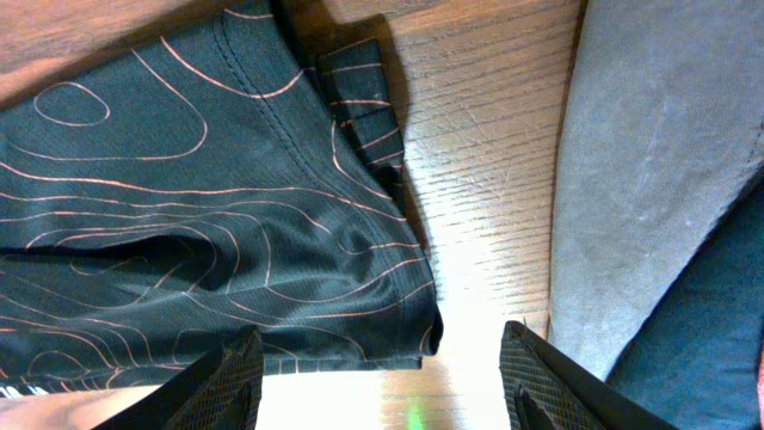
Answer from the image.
Estimate the sideways and vertical offset of the plain grey cloth at [645, 179] from the gripper's line of sight.
3.7 inches to the right, 1.0 inches up
Is the fingertip distance to the dark blue cloth at [716, 348] shorter than 2.7 inches? Return a boolean.
false
Along the gripper's forward direction, how far do the fingertips have left to the plain grey cloth at [645, 179]?
2.2 inches
